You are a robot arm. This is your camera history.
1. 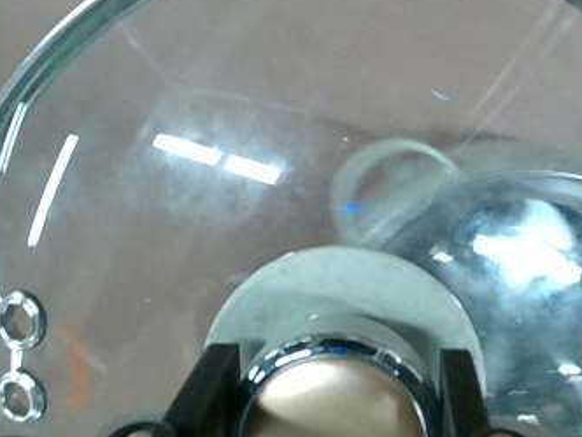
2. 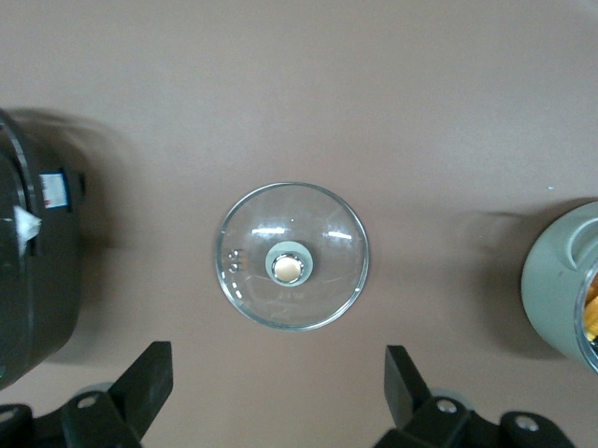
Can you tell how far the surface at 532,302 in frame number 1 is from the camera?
0.201 meters
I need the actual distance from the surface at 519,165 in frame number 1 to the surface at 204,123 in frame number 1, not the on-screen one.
0.103 meters
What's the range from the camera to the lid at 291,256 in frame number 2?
0.520 meters
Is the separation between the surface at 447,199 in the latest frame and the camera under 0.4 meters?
no
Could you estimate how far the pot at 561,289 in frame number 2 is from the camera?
0.460 meters
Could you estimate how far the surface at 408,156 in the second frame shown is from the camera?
0.543 meters
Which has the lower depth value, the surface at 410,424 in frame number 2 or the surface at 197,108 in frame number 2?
the surface at 410,424 in frame number 2
